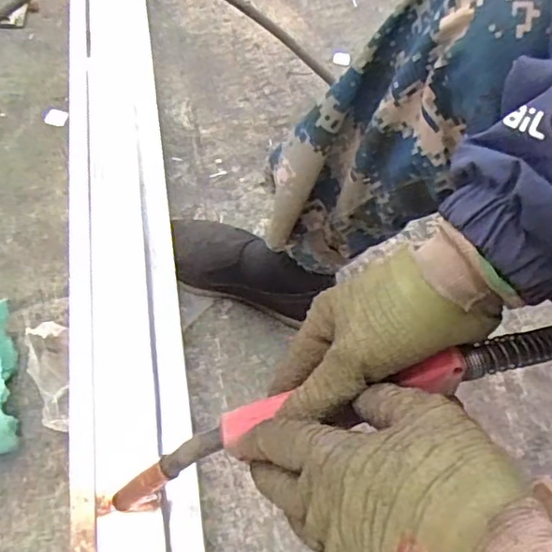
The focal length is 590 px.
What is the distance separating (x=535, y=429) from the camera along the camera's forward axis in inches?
28.24

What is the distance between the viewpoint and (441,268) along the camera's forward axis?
12.95 inches

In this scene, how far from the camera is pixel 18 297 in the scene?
0.72m

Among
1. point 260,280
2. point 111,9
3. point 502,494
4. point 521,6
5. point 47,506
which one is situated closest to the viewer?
point 502,494

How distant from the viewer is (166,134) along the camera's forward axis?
2.863 ft

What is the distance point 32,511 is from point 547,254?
54.7 centimetres

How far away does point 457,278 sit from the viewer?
0.33 metres

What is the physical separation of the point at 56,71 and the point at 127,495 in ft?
2.40

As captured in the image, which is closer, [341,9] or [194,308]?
[194,308]

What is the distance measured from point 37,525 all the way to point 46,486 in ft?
0.12

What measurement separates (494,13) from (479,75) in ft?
0.12

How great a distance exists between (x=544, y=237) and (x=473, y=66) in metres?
0.13

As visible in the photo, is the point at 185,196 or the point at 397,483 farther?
the point at 185,196

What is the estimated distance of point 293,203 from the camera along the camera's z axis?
1.780 feet

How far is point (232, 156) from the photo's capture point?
87.2 cm

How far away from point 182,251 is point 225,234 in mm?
57

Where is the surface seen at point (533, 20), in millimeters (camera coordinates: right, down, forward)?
(151, -151, 351)

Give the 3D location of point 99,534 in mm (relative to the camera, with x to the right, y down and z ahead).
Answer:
(-130, 190, 441)

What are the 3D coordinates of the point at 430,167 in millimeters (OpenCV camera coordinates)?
(114, -81, 445)

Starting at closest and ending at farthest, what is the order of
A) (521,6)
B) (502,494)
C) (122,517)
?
(502,494)
(521,6)
(122,517)

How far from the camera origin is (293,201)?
1.776 ft

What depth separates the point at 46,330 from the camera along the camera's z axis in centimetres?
64.6

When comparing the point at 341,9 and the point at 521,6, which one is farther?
the point at 341,9
